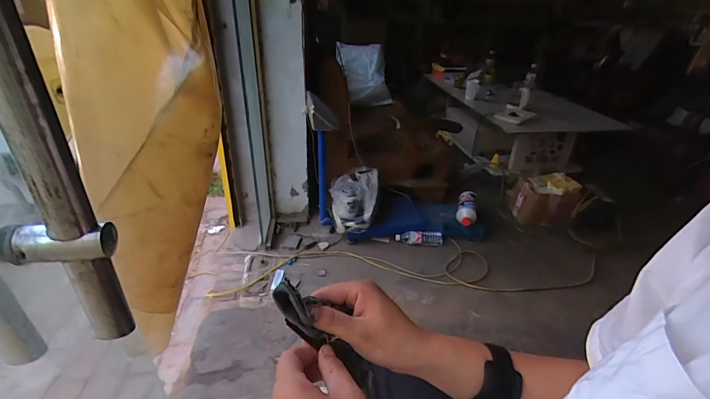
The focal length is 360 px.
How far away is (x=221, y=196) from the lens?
233.8 centimetres

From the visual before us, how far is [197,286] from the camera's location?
1721mm

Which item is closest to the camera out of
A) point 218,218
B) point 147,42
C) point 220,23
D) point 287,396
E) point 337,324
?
point 287,396

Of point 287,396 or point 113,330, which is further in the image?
point 113,330

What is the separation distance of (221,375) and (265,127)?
40.00 inches

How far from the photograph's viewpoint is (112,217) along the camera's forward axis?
0.77 m

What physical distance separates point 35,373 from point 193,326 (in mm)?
535

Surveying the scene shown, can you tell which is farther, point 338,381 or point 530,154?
point 530,154

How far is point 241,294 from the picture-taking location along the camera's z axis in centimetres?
151.6

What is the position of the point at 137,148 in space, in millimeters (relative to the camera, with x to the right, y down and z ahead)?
(-442, -103, 724)

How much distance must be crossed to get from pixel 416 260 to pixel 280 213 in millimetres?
764

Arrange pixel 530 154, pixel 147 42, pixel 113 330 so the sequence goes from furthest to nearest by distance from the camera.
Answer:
1. pixel 530 154
2. pixel 147 42
3. pixel 113 330

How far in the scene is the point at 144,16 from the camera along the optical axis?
0.65m

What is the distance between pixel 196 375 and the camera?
1178 mm

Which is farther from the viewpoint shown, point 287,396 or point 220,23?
point 220,23

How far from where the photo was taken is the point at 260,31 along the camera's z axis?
55.06 inches

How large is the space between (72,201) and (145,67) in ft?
1.49

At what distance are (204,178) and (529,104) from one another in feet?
7.28

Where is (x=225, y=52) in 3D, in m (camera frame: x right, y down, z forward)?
(-0.518, -0.586, 1.421)

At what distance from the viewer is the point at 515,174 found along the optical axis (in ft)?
8.06

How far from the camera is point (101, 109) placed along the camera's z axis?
0.67 metres

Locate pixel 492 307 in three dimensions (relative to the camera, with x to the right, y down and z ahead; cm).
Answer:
(57.7, 45.3, 149.8)

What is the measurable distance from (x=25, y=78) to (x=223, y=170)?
159.8 centimetres
